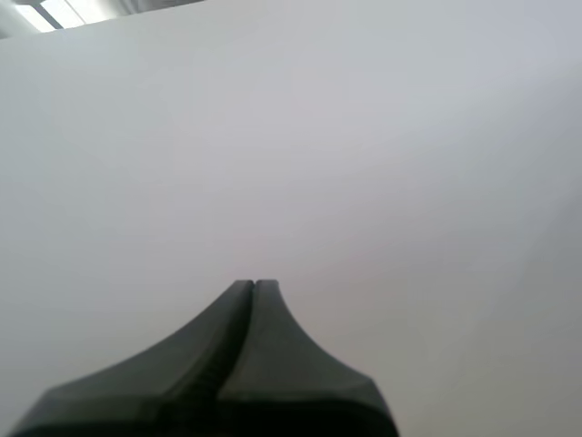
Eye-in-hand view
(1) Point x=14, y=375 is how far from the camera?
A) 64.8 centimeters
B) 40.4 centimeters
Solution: B
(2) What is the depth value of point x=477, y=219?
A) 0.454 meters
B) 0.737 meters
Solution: A
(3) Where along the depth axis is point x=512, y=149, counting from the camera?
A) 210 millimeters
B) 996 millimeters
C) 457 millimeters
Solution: C
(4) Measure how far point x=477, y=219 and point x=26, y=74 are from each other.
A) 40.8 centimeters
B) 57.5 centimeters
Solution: B
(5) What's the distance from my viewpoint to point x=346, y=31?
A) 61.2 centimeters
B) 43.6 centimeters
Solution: B
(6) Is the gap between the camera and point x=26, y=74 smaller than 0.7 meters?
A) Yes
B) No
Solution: A
